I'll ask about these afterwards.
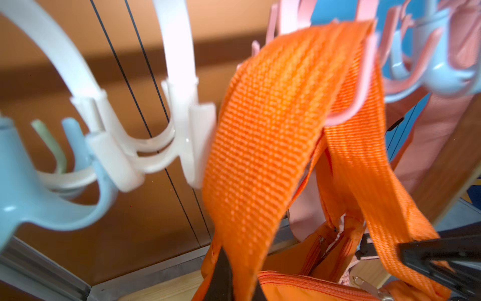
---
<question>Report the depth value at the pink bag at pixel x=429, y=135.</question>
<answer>17.0 cm</answer>
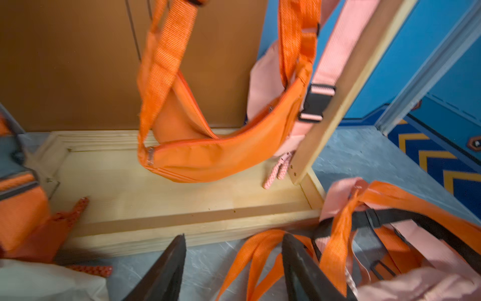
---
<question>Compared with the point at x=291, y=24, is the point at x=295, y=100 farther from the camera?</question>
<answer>yep</answer>
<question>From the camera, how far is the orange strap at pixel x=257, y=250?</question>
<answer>29.3 cm</answer>
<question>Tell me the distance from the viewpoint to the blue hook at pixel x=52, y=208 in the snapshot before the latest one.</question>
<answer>7.1 cm</answer>
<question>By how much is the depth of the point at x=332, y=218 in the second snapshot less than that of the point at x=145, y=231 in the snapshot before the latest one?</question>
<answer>13.1 cm</answer>
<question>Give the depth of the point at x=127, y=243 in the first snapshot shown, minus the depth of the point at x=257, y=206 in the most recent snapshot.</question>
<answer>6.7 cm</answer>
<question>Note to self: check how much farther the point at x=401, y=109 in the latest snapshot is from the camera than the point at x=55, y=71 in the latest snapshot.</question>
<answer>27.0 cm</answer>
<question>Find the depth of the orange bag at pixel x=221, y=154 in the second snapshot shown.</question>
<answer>28.3 cm</answer>
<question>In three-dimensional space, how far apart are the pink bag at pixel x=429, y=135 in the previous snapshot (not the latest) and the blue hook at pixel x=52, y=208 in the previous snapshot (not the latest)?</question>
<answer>29.4 cm</answer>
